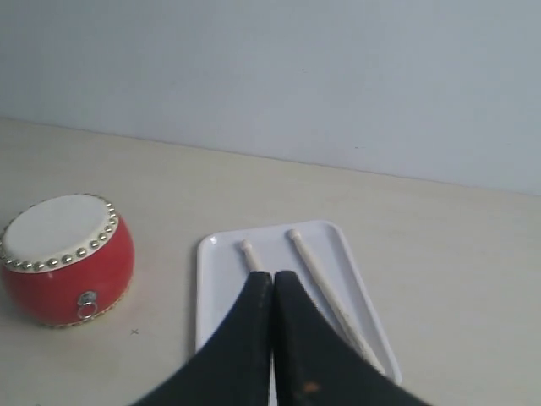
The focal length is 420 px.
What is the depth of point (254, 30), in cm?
60.0
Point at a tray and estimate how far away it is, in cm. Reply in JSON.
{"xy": [222, 270], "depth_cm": 52.5}
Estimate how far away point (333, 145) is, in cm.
67.7
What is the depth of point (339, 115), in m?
0.640
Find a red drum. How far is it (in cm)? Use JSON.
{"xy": [66, 249], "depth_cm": 41.9}
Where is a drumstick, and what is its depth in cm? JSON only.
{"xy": [353, 336], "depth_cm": 43.8}
